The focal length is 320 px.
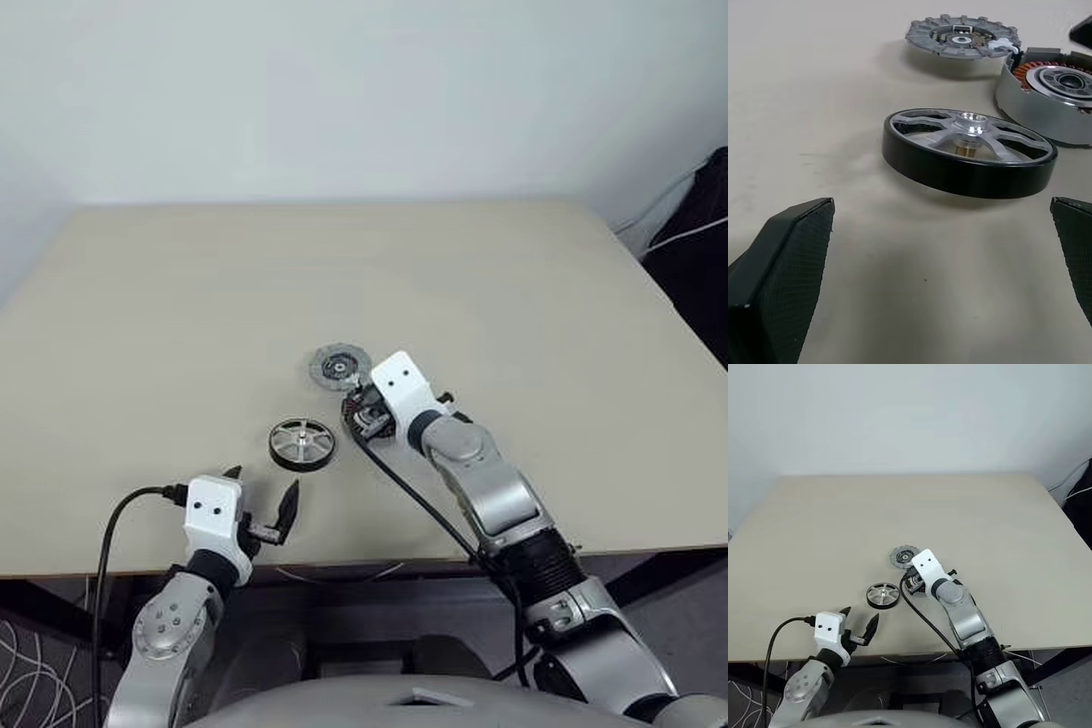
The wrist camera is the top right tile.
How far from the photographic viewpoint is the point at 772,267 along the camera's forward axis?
63mm

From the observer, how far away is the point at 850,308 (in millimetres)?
113

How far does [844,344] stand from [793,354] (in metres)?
0.036

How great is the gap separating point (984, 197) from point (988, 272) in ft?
0.100

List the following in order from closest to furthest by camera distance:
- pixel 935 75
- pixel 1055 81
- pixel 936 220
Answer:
pixel 936 220
pixel 1055 81
pixel 935 75

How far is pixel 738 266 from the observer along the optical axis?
64mm

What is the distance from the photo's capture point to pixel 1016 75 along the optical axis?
220mm

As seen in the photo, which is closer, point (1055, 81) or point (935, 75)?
point (1055, 81)

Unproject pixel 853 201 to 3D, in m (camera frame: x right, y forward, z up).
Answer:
(-0.026, 0.151, -0.009)

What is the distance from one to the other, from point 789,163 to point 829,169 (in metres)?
0.021

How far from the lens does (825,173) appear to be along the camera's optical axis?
164 mm

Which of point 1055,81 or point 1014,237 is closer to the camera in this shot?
point 1014,237

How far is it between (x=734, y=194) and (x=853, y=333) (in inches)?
3.43

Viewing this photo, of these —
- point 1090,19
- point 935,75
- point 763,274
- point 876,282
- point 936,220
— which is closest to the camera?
point 763,274

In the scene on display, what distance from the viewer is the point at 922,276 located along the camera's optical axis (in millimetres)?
126

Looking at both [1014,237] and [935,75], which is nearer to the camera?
[1014,237]

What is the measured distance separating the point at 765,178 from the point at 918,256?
0.085 metres

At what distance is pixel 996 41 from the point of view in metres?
0.235

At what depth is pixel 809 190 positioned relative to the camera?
0.507 ft

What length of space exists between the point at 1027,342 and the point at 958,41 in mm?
221

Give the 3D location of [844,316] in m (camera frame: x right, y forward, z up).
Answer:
(-0.023, 0.111, -0.047)

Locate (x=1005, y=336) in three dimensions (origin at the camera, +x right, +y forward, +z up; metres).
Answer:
(0.033, 0.109, -0.054)

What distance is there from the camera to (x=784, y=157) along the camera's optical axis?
0.555ft
